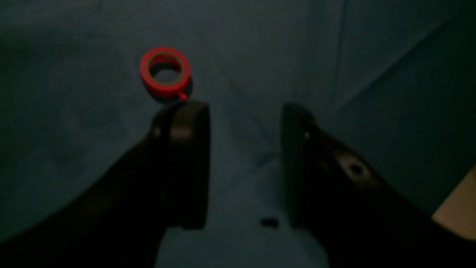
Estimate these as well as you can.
Q: Is the red tape roll near column 163, row 55 more than 23 mm wide, edge to edge?
A: yes
Q: Need depth of the red tape roll near column 163, row 55 from the camera. [millimeters] Tell me briefly.
A: The red tape roll near column 163, row 55 appears at a camera distance of 276 mm.
